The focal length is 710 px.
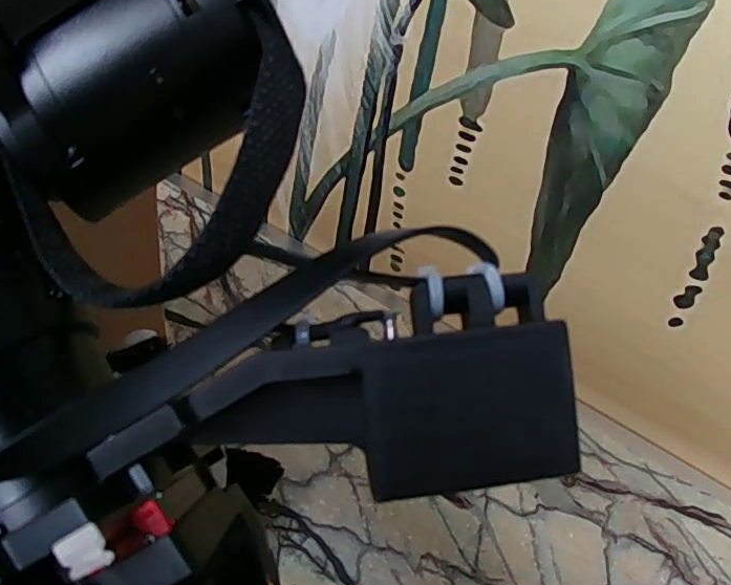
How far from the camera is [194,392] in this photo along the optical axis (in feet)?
0.406

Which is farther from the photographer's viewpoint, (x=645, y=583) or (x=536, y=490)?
(x=536, y=490)

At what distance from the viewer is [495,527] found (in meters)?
0.405

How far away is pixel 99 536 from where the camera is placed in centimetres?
10.5

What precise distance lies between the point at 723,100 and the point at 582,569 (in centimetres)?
29.6

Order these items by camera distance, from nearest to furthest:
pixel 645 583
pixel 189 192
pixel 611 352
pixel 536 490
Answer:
1. pixel 645 583
2. pixel 536 490
3. pixel 611 352
4. pixel 189 192

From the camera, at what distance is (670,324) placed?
0.454 meters

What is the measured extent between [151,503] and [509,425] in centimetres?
6.7

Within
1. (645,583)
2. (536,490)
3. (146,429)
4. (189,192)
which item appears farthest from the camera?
(189,192)

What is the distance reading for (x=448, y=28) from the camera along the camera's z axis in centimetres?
47.2

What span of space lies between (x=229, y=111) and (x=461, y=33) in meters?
0.366

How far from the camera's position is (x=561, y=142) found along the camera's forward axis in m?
0.455

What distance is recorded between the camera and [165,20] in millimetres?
126

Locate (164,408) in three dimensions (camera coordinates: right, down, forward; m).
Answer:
(-0.036, 0.020, 0.121)

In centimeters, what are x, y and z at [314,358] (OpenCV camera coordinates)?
(-0.9, 1.2, 12.8)

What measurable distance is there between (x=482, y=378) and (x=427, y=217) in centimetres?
42.9

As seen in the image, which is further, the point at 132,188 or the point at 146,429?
the point at 132,188

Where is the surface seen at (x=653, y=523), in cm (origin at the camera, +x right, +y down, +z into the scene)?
(18.9, 15.1, 41.7)

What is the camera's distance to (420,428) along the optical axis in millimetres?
128

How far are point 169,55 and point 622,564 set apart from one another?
0.390 m

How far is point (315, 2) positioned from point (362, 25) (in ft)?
0.165

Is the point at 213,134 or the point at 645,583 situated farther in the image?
the point at 645,583

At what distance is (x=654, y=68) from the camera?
0.393 metres
